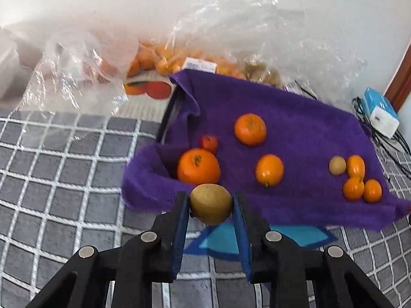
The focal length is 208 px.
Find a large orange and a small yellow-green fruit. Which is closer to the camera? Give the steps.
Large orange: at (198, 166), depth ≈ 18.8 cm
Small yellow-green fruit: at (210, 203), depth ≈ 10.9 cm
Compare the depths: 10.9 < 18.8
Closer to the camera: small yellow-green fruit
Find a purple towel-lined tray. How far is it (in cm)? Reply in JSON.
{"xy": [297, 207], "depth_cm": 18.0}
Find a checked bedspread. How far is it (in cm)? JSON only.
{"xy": [44, 180], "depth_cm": 17.3}
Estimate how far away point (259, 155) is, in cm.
25.6
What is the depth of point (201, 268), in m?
0.156
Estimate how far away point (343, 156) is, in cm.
29.1
